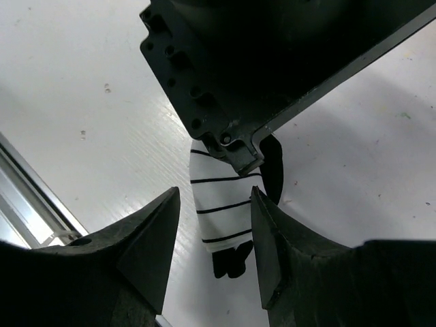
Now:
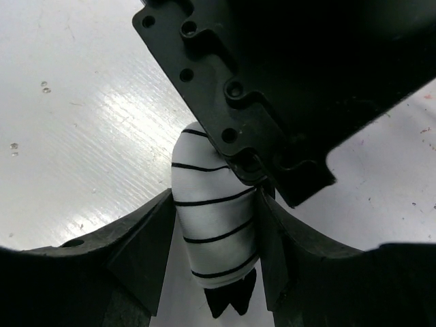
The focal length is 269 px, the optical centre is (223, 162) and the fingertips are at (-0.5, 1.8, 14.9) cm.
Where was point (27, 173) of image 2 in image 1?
[90, 153]
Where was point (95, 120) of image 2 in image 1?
[142, 114]
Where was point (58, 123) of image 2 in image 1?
[114, 116]
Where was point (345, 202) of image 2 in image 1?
[354, 197]
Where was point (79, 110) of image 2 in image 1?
[130, 106]
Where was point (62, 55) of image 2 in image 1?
[121, 63]
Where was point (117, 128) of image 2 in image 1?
[158, 121]
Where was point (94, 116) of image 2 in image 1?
[141, 111]
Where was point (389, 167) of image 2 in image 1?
[402, 166]
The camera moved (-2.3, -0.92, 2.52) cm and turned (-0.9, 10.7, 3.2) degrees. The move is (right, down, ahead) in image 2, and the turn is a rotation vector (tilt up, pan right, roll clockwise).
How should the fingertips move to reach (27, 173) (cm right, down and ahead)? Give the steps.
Same point in image 1: (90, 153)
Lens distortion: small
Without the rotation = (90, 153) rotated by (0.9, -10.7, -3.2) degrees = (20, 157)
Shift in y = 157 − 173 = -16 px
Pixels from centre = 157 − 162 = -5 px
Depth = (focal length × move down − pixels from centre × move ahead) / shift = (269 × (-0.92) − (-5) × 2.52) / (-16) = (-247.48 − (-12.6)) / (-16) = -234.88 / (-16) = 14.7 cm
Right of the camera ≈ -10.9 cm
Down from the camera ≈ 0.6 cm
Offset = (right, down, depth) − fingertips = (-10.9, 0.6, 14.7) − (-0.5, 1.8, 14.9) = (-10.4, -1.2, -0.2) cm
Between the fingers? no
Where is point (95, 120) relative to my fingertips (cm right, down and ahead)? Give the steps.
Same point in image 1: (142, 114)
Lens distortion: small
Without the rotation = (142, 114) rotated by (0.9, -10.7, -3.2) degrees = (80, 112)
Shift in x = 80 − 95 = -15 px
Pixels from centre = 80 − 223 = -143 px
Depth = (focal length × move right − pixels from centre × move ahead) / shift = (269 × (-2.3) − (-143) × 2.52) / (-15) = (-618.7 − (-360.36)) / (-15) = -258.34 / (-15) = 17.2 cm
Right of the camera = (x − centre x) × depth / focal length = (95 − 223) × 17.2 / 269 = -8.2 cm
Down from the camera = (y − centre y) × depth / focal length = (120 − 162) × 17.2 / 269 = -2.7 cm
Offset = (right, down, depth) − fingertips = (-8.2, -2.7, 17.2) − (-0.5, 1.8, 14.9) = (-7.7, -4.5, 2.3) cm
Between the fingers? no
